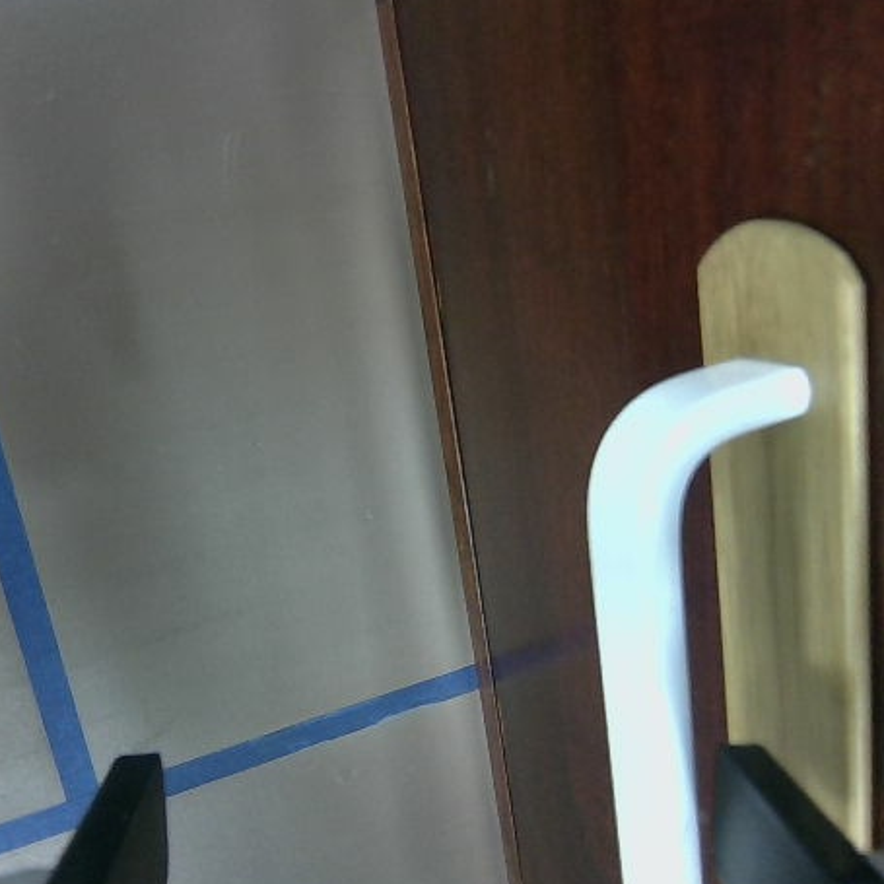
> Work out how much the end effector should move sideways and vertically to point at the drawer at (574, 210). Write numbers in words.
Right by three centimetres and up by ten centimetres.
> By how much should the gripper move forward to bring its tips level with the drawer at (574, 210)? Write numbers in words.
Four centimetres.
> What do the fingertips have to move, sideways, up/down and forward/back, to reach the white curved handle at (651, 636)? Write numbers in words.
Right by three centimetres, up by three centimetres and back by two centimetres.
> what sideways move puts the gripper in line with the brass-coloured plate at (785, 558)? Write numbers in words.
Right by five centimetres.
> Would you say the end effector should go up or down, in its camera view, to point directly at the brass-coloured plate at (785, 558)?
Up.
